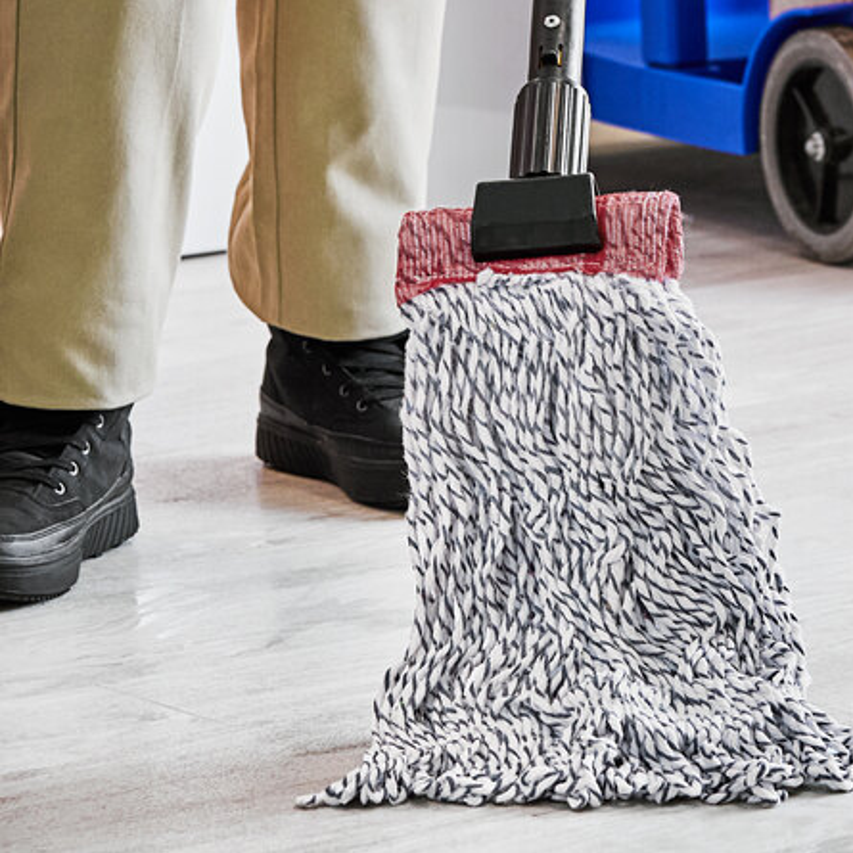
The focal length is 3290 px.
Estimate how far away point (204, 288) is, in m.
3.190
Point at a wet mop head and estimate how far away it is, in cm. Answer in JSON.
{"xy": [589, 545], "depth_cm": 185.4}
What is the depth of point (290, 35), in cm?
237.9
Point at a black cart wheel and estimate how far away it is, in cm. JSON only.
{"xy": [834, 144], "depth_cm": 321.6}
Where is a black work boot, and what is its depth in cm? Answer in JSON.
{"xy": [336, 414], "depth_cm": 243.8}
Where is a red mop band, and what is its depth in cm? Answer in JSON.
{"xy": [622, 250], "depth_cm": 186.3}
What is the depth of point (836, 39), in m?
3.167
